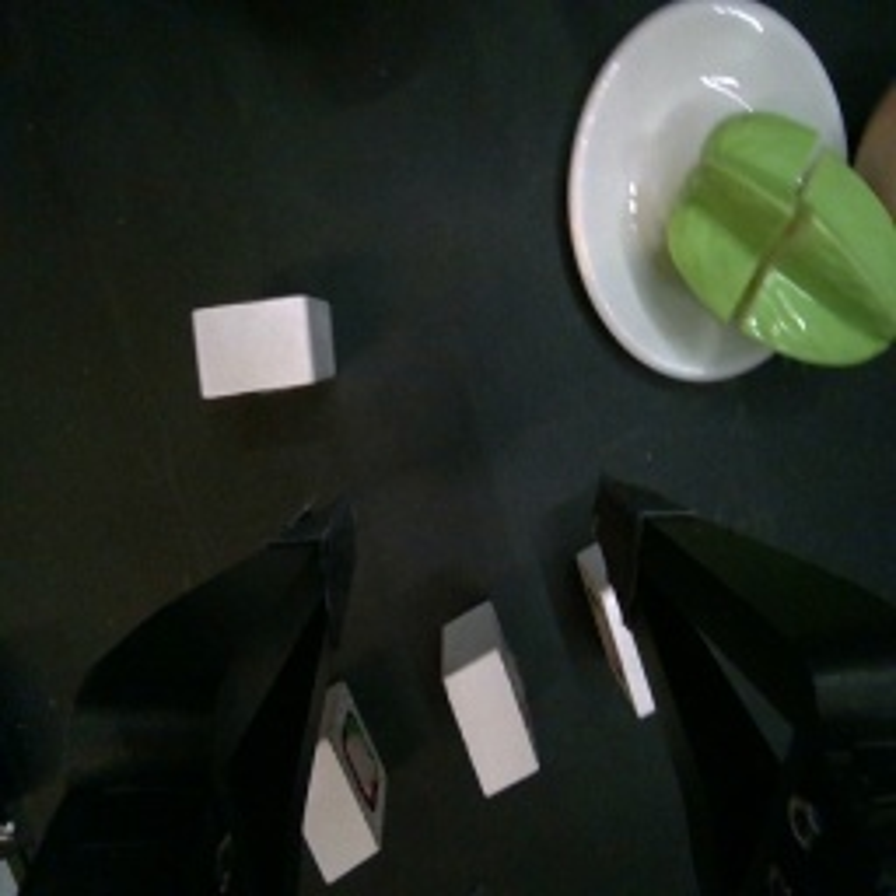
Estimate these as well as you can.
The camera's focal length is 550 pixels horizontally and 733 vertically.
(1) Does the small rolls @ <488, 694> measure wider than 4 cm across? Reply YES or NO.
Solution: NO.
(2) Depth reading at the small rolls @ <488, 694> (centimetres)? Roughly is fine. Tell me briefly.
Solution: The camera is 18 cm from the small rolls @ <488, 694>.
